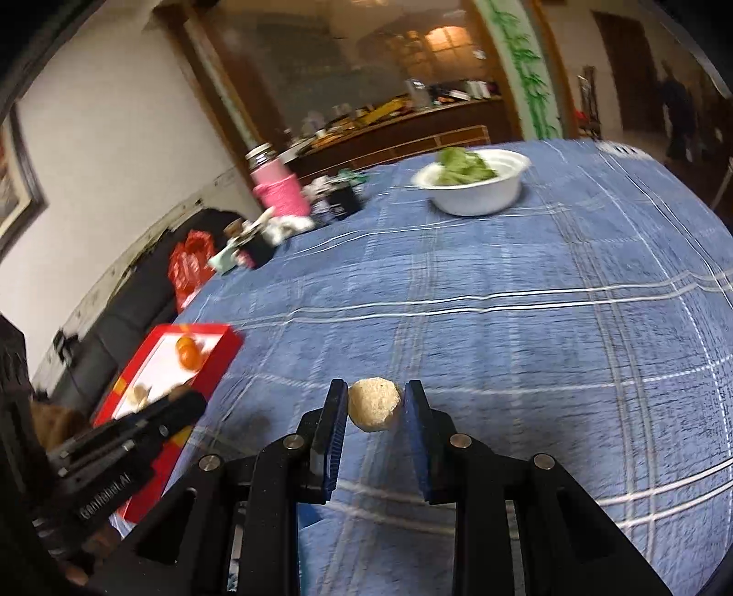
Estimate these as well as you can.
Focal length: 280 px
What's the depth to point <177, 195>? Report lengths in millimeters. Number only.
1120
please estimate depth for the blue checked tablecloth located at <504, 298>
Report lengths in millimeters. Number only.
182
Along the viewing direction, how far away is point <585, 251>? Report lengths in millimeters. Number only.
178
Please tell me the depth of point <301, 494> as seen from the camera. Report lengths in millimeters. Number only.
64
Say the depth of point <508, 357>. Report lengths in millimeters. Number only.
150
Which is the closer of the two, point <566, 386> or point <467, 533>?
point <467, 533>
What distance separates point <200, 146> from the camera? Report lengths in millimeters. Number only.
1178
